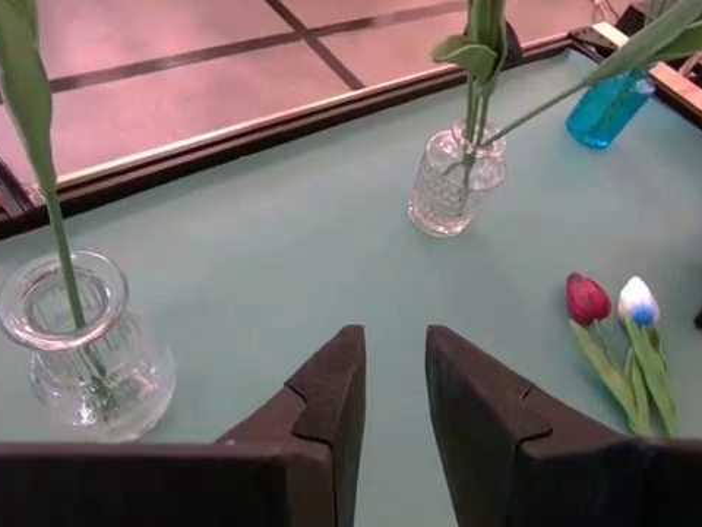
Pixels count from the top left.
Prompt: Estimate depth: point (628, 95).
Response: Roughly 54.1cm from the viewpoint.

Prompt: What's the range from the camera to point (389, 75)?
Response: I'd say 217.4cm.

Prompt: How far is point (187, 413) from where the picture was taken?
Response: Point (187, 413) sits about 31.1cm away.

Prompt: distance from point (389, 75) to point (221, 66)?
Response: It comes to 74.6cm.

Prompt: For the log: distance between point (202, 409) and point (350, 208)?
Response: Best guess: 22.0cm.

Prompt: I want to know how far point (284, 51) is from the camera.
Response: About 210.2cm from the camera.

